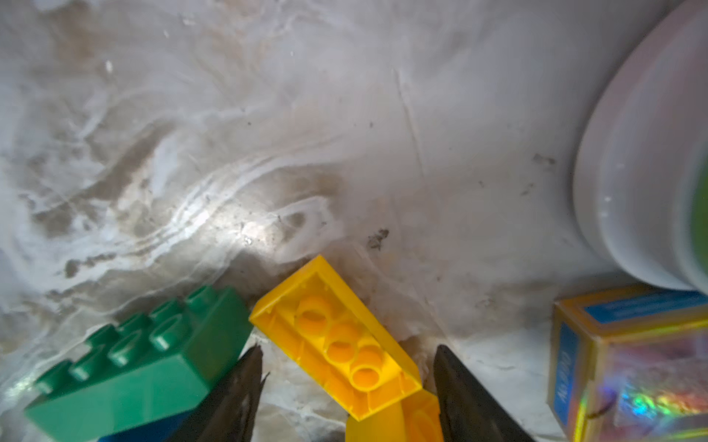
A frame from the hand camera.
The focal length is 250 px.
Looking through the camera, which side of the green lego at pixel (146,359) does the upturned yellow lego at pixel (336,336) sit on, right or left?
right
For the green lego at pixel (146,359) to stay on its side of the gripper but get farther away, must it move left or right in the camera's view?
left
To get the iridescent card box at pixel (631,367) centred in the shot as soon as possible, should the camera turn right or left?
right
